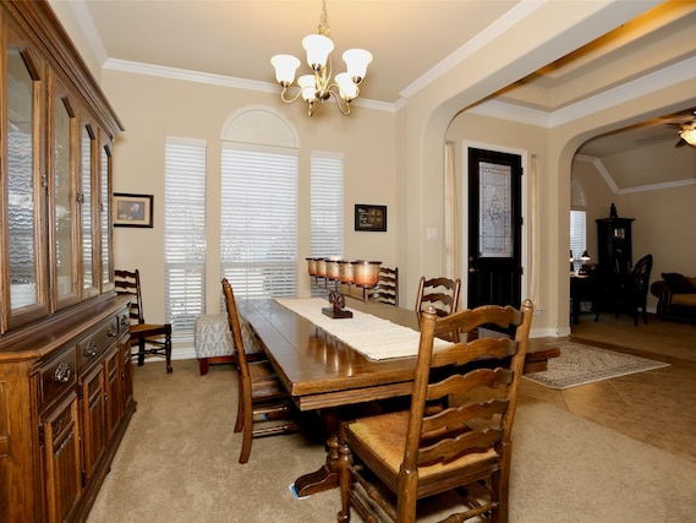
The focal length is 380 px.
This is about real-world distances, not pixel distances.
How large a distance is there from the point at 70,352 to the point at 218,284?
2.68m

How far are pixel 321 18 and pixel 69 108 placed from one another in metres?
2.02

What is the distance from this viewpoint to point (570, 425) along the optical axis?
260 centimetres

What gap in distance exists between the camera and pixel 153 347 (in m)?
4.14

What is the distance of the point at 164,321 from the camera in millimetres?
4084

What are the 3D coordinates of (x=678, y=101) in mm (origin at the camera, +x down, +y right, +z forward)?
(-1642, 3387, 3864)

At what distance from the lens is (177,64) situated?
390cm

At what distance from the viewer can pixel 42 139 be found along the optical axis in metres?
1.55

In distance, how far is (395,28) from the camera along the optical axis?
129 inches

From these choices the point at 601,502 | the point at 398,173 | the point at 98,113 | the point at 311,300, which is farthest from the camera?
the point at 398,173

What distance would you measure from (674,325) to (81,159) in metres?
8.35

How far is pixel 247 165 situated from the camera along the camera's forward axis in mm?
4327

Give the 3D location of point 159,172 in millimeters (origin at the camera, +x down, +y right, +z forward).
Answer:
(-940, -1986, 4003)

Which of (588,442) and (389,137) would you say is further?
(389,137)

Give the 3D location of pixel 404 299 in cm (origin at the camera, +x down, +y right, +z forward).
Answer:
(48, 71, 478)

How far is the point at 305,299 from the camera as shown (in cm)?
323

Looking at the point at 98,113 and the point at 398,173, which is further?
the point at 398,173

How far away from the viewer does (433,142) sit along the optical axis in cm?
437

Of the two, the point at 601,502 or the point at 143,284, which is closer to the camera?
the point at 601,502

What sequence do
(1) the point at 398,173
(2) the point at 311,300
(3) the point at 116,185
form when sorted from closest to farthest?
(2) the point at 311,300 → (3) the point at 116,185 → (1) the point at 398,173

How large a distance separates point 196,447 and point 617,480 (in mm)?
2341

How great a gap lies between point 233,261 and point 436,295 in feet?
8.36

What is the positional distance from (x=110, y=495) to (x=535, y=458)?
7.38 ft
